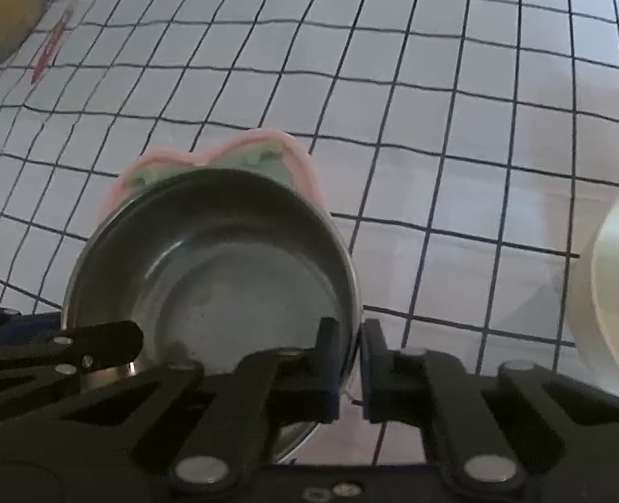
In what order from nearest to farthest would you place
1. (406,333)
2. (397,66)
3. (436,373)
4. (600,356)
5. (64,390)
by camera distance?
(436,373), (64,390), (600,356), (406,333), (397,66)

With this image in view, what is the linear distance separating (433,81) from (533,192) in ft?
0.31

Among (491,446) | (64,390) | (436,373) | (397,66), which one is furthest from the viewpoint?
(397,66)

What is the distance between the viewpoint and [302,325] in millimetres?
183

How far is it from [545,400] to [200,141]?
273mm

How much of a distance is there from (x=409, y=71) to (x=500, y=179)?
0.311 feet

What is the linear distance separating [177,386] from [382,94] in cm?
24.8

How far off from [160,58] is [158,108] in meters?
0.05

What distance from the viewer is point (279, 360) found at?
0.327 feet

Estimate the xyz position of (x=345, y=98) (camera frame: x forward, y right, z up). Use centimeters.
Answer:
(29.4, 2.2, 9.4)

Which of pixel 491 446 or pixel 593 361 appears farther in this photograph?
pixel 593 361

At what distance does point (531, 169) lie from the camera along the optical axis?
25.3 cm

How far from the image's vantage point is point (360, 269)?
0.831 ft

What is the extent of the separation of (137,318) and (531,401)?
16.7cm

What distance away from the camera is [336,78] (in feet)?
0.99

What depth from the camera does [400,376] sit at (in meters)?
0.10

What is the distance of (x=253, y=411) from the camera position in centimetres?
7.6

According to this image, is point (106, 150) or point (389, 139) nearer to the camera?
point (389, 139)

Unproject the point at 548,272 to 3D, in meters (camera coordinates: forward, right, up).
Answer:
(0.231, 0.122, -0.012)

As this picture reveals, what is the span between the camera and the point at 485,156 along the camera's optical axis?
261 mm

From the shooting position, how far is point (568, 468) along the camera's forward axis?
5.3 centimetres

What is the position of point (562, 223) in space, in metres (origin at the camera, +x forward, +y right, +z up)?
(0.238, 0.135, 0.013)

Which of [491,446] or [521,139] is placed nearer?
[491,446]
